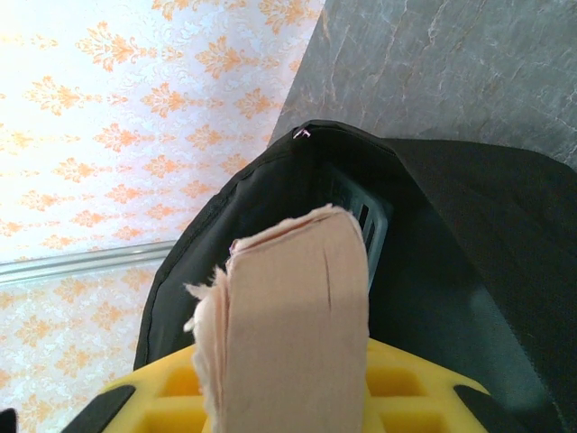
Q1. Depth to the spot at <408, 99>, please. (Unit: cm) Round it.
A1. 29

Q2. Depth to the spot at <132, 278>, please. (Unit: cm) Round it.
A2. 76

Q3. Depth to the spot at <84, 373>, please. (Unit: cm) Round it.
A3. 65

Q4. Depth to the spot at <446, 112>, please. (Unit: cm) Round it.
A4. 26

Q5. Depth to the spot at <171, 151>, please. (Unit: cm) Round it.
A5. 55

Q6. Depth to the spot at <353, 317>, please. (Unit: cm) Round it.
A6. 6

